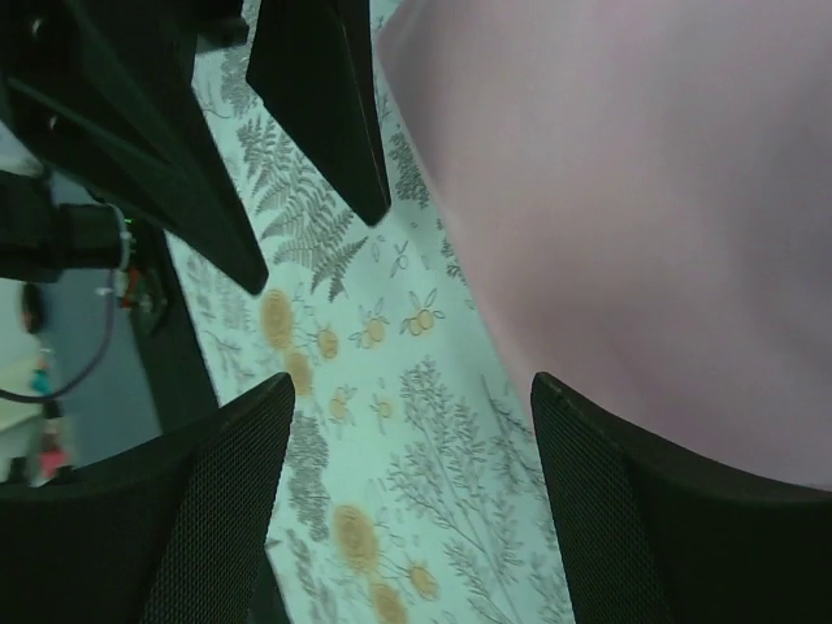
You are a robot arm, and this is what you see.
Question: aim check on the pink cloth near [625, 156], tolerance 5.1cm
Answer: no

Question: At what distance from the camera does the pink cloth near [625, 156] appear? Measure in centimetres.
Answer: 17.7

